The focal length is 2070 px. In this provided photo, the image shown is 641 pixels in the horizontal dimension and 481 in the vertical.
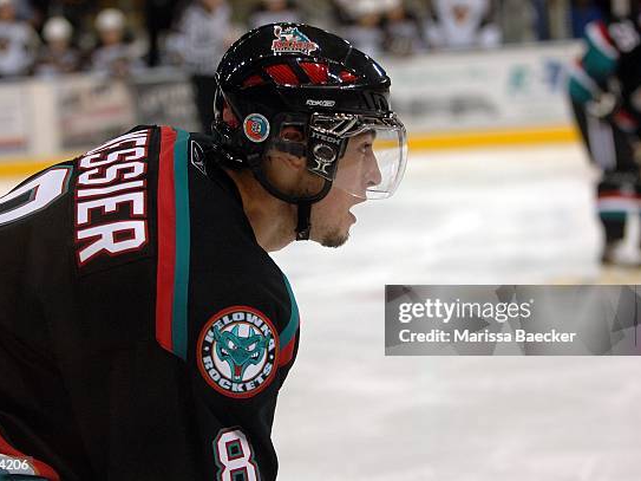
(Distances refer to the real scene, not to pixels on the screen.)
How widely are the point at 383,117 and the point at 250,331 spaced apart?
486 millimetres

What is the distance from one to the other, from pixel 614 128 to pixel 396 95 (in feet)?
18.7

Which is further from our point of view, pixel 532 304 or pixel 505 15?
pixel 505 15

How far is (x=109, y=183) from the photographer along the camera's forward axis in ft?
7.61

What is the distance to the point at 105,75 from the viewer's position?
1546 cm

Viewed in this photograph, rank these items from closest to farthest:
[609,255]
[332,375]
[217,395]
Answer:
1. [217,395]
2. [332,375]
3. [609,255]

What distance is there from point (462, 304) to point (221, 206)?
93cm

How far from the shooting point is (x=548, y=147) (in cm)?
1500

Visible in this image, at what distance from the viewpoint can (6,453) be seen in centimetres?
232

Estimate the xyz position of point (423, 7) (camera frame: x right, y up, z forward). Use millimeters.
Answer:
(912, 2065, 18423)

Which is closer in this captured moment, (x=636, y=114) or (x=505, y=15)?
(x=636, y=114)

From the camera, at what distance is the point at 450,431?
14.5ft

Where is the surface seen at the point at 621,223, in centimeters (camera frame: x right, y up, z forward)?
(136, 7, 934)

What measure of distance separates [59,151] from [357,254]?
6243mm

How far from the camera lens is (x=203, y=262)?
217 centimetres

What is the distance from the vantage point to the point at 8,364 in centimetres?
229

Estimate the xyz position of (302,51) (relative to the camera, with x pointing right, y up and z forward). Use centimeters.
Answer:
(-2, 22, 244)

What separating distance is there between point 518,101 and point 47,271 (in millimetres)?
13169

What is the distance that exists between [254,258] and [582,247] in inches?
306

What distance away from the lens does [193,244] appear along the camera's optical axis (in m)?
2.18

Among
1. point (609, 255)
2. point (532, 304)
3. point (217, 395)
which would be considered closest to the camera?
point (217, 395)

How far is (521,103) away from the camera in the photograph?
49.9ft

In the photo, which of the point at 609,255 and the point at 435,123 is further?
the point at 435,123
